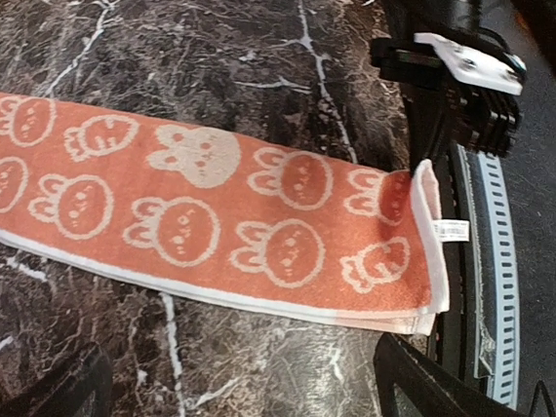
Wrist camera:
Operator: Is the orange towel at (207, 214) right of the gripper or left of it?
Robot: left
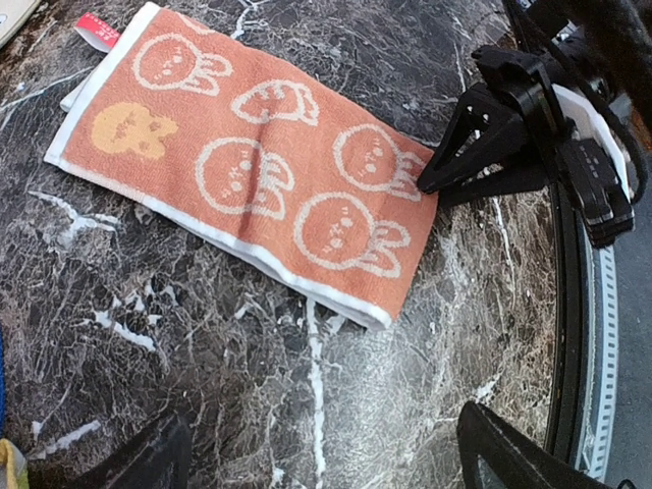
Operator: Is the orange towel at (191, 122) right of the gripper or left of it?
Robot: left
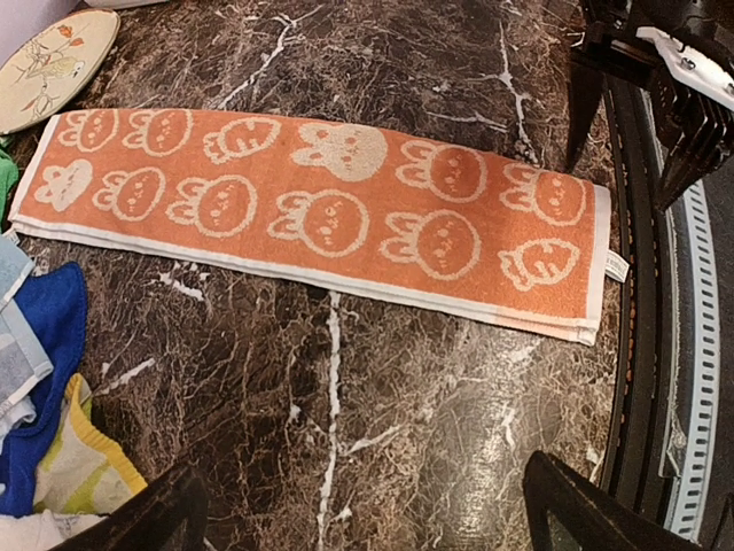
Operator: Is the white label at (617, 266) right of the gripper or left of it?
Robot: right
